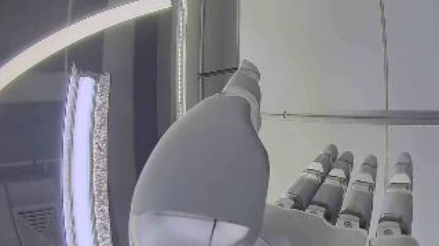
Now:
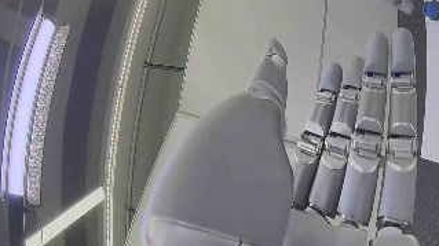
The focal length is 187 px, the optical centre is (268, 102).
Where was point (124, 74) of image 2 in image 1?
[181, 92]
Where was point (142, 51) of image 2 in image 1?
[193, 64]
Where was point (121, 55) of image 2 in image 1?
[174, 75]
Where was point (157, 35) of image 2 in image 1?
[204, 43]
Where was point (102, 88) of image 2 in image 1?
[163, 111]
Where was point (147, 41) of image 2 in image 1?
[196, 53]
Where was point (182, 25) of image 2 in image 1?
[226, 26]
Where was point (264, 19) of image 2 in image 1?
out of view
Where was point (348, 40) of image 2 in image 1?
out of view
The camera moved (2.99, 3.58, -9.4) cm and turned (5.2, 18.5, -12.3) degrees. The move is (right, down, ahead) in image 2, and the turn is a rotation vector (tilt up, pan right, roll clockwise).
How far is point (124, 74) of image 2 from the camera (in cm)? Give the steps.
Match in image 1: (181, 92)
Lens distortion: too large to triangulate
Estimated depth ≈ 152.5 cm
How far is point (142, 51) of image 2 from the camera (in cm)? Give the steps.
Match in image 1: (193, 64)
Lens distortion: too large to triangulate
Estimated depth ≈ 164.1 cm
